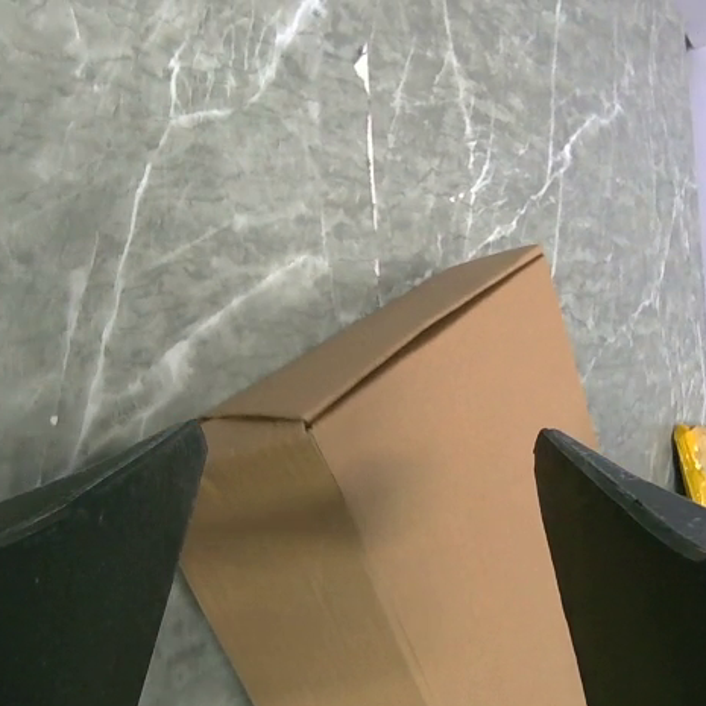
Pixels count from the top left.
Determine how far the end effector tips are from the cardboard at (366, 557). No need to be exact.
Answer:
From the end effector fingertips to the cardboard at (366, 557) it is 63 millimeters.
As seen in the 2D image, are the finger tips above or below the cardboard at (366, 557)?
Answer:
In the 2D image, the finger tips are above the cardboard at (366, 557).
